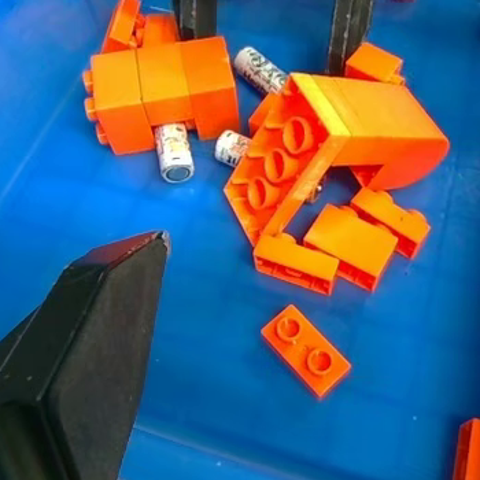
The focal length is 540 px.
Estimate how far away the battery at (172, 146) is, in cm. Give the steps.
Physical size ≈ 2.4 cm
Opposite edges: (168, 124), (180, 181)
Apparent size = √((180 - 168)² + (181 - 124)²) = 58 px
Distance = focal length × physical size / apparent size = 540 × 2.4 / 58 = 22.3 cm
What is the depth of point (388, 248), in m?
0.192
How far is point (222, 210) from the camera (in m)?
0.213
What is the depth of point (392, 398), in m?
0.179
